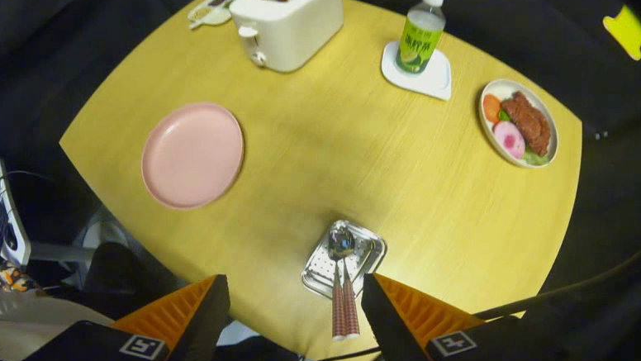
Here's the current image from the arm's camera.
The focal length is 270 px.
Question: which of the white coaster seen at 423,78 and the point at 416,352 does the camera see from farther away
Answer: the white coaster seen at 423,78

Question: Which is closer to where the photo was taken from, the point at 75,220 or the white dish seen at 519,122?
Answer: the white dish seen at 519,122

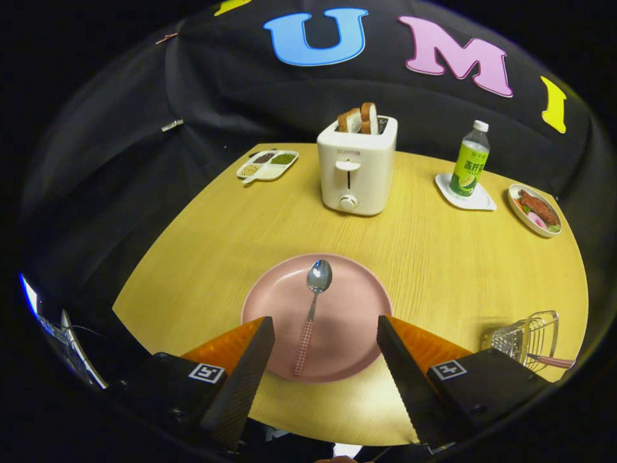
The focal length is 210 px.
Question: which of the plate seen at 354,308 and the point at 340,362 does the camera see from farther away
Answer: the plate seen at 354,308

Question: Which is closer to where the photo was taken from, the point at 445,156 or the spoon seen at 312,308?
Answer: the spoon seen at 312,308

